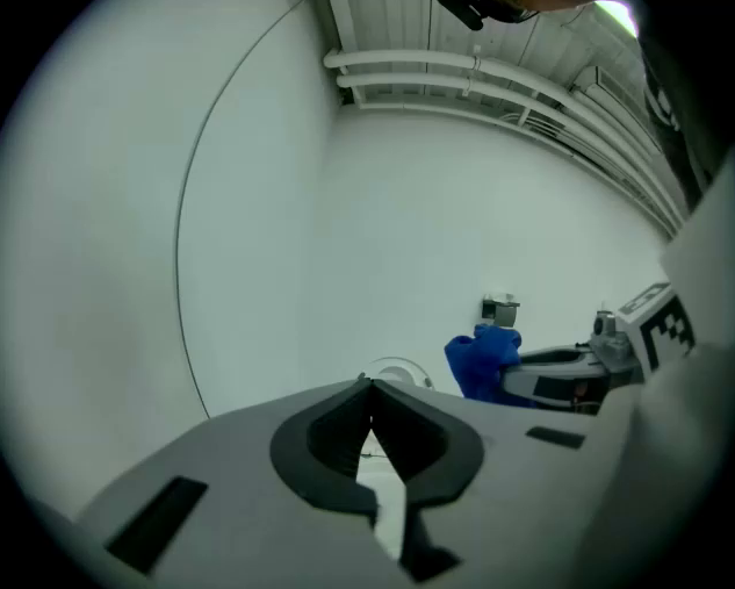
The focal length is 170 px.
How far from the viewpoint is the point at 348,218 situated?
0.967 meters

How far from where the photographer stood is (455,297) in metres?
0.868

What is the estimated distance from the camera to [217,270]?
434 millimetres

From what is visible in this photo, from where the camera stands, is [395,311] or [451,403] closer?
[451,403]

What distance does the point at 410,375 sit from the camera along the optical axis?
2.047ft

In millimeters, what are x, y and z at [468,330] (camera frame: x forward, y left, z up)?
(848, -538, -193)

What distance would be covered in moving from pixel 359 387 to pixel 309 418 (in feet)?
0.134

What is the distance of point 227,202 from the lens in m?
0.416

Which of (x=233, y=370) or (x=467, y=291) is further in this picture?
(x=467, y=291)

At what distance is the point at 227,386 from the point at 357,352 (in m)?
0.618

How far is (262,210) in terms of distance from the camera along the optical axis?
1.926 ft

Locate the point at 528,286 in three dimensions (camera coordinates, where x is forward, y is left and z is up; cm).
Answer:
(81.0, -94.6, 4.6)

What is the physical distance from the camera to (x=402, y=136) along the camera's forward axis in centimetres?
95.6

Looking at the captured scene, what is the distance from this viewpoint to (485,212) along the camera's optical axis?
867mm

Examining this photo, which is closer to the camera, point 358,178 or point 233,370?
point 233,370

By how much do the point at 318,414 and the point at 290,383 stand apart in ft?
3.552

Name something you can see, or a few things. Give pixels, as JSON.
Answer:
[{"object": "cloth", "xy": [487, 359]}]

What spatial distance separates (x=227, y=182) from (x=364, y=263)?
0.703m
